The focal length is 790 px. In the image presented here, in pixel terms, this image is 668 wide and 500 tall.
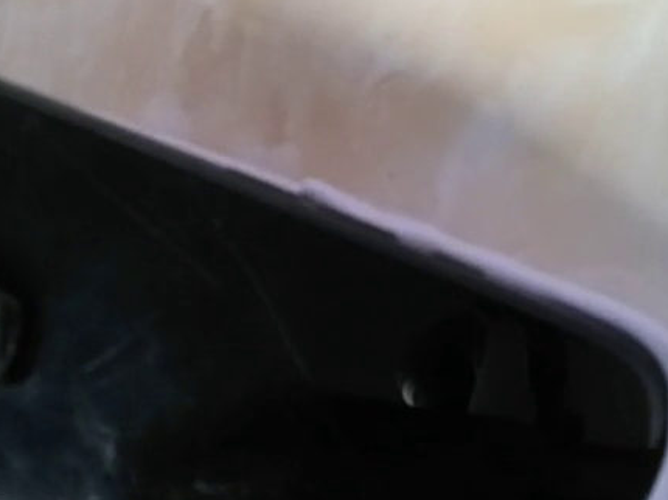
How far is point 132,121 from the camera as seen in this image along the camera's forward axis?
0.578 feet

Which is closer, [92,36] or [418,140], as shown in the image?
[418,140]

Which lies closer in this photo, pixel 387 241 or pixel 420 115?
pixel 387 241

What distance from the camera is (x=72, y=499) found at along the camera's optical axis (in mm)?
114

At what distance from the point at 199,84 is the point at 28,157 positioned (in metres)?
0.059

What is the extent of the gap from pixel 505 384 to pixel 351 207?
50mm

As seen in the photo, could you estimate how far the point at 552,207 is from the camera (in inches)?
4.51

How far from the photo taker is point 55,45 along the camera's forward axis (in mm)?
201

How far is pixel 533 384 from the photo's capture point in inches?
3.78

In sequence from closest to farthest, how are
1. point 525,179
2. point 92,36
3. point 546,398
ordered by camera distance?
1. point 546,398
2. point 525,179
3. point 92,36

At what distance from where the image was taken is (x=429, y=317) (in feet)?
0.322

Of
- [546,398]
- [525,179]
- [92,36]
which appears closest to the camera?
[546,398]

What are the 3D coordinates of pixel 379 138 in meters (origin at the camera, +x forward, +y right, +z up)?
(0.134, 0.008, 0.019)

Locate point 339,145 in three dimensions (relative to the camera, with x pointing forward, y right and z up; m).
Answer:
(0.139, 0.001, 0.019)

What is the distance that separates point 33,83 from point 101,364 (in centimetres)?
12.5

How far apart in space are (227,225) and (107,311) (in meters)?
0.022

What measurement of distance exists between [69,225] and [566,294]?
72 millimetres

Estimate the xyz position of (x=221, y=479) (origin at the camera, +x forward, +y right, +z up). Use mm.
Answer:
(106, -15, -31)

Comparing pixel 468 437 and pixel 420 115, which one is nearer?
pixel 468 437

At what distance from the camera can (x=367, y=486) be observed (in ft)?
0.329

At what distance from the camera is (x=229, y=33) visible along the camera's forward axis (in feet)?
0.524

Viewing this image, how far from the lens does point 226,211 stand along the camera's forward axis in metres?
0.104

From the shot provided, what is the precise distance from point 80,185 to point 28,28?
126 mm
